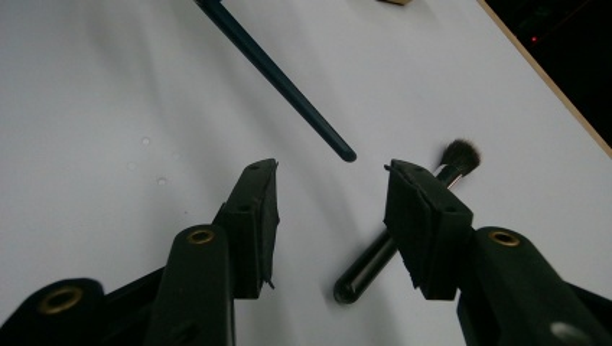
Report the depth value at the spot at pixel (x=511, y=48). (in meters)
0.386 m
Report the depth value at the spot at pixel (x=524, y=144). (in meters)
0.279 m
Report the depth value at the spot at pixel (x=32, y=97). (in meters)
0.132 m
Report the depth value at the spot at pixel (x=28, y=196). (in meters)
0.114 m
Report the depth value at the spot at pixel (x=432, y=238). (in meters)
0.074 m
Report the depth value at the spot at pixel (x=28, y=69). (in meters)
0.137 m
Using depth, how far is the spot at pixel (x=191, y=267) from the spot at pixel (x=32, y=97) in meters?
0.129 m
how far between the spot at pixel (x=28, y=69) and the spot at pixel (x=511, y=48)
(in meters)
0.465 m
